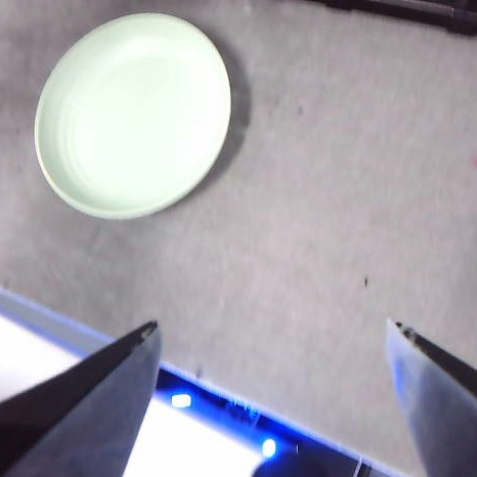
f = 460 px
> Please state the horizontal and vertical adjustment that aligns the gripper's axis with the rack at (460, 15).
Needs 14.8 cm right and 11.0 cm up to point at the rack.
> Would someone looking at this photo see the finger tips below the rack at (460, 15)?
Yes.
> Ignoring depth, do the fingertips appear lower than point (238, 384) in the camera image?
No.
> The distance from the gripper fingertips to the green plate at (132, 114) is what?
Approximately 38.9 cm.
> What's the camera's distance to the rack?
Approximately 38.4 cm.
